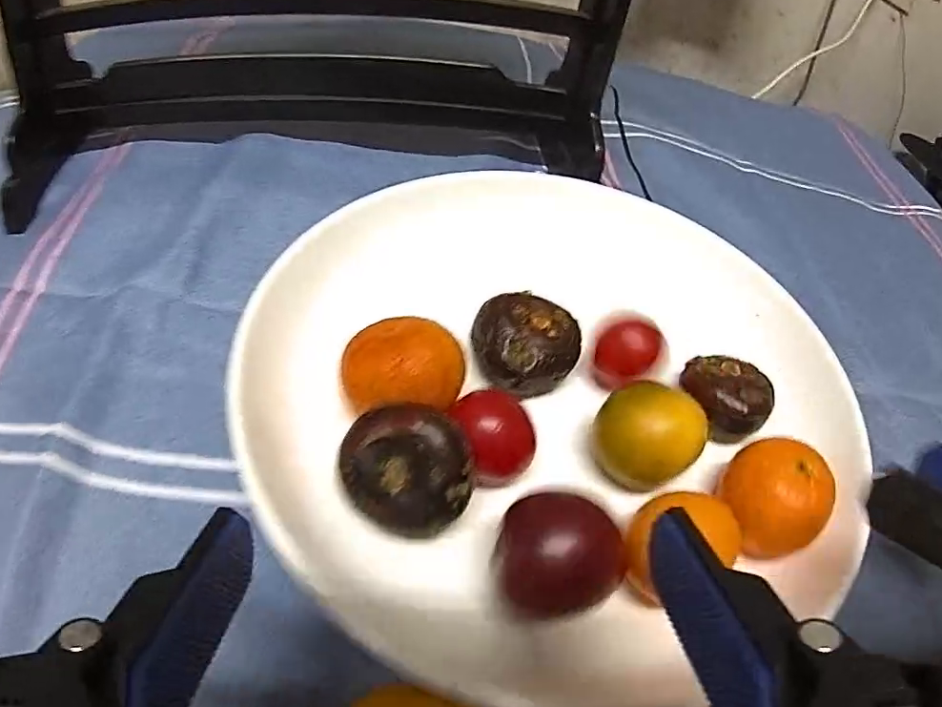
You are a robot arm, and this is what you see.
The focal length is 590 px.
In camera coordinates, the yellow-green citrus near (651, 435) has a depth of 19 centimeters.
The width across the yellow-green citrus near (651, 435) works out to 4 centimeters.
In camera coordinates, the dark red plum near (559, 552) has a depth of 15 centimeters.
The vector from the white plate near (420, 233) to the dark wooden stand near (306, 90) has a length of 13 centimeters.
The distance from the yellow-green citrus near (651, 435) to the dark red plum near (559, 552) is 6 centimeters.
